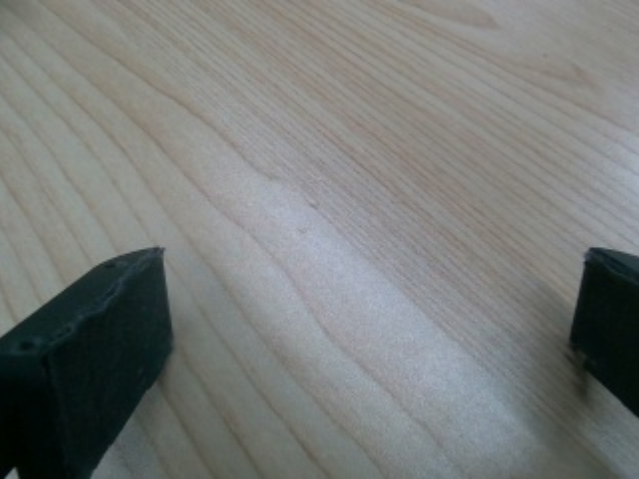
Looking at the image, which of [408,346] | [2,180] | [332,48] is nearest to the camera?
[408,346]

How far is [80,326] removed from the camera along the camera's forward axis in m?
0.061

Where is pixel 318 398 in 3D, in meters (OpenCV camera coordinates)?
(0.000, 0.033, 0.091)

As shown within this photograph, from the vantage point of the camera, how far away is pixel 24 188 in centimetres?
11.8

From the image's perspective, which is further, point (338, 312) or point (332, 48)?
point (332, 48)

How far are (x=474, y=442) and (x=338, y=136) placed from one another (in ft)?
0.274

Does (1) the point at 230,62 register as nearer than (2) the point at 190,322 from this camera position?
No

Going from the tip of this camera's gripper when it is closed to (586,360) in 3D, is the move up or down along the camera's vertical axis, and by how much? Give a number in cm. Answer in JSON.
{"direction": "down", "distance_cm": 1.9}

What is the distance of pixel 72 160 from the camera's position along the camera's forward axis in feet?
0.401

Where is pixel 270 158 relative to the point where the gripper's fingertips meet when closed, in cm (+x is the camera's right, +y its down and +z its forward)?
(-2.6, -2.9, 0.8)

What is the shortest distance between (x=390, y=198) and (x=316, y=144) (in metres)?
0.027

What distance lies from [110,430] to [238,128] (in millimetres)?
85

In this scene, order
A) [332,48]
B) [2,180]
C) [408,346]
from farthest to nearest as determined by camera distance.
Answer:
[332,48], [2,180], [408,346]

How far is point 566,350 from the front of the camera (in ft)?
0.307

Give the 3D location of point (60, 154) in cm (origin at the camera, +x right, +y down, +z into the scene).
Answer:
(-7.2, -2.4, 12.3)

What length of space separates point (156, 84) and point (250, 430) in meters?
0.105

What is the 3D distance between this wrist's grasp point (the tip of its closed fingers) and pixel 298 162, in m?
0.034

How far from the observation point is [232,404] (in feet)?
0.298

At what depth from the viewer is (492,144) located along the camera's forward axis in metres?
0.121

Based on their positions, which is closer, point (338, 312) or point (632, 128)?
point (338, 312)

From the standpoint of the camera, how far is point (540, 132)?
122 millimetres

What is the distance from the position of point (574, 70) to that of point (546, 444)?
112 mm

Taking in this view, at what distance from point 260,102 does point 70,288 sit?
0.081m

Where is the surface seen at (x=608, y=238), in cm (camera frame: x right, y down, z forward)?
(7.3, 0.0, 10.6)

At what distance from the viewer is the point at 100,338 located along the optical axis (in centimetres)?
6.5

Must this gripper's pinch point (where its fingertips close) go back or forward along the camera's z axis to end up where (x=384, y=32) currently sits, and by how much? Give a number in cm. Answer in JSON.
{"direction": "forward", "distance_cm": 3.2}

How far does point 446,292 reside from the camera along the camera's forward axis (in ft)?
0.331
